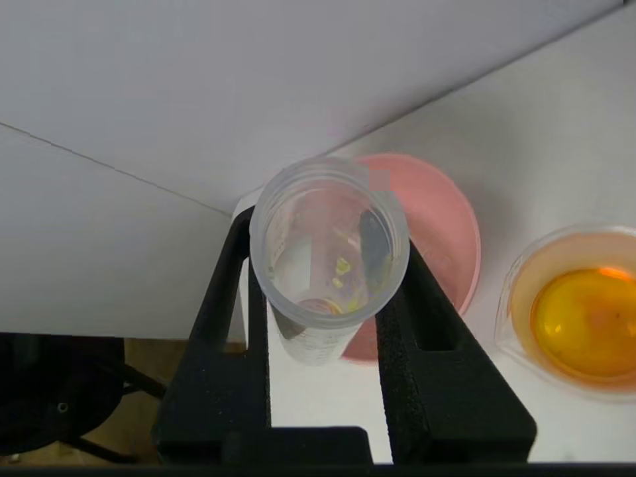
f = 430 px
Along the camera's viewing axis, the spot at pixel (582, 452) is 11.2 inches out.
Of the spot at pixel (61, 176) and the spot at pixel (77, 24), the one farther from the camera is the spot at pixel (61, 176).
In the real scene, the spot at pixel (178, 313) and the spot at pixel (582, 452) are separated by 25.2 inches, point to point.
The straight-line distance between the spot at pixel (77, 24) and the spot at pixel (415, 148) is 10.9 inches.
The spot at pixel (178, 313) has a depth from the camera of 30.1 inches.
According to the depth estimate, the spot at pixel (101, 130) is 12.8 inches from the camera.
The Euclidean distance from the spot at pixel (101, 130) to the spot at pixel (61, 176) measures 2.8 inches.
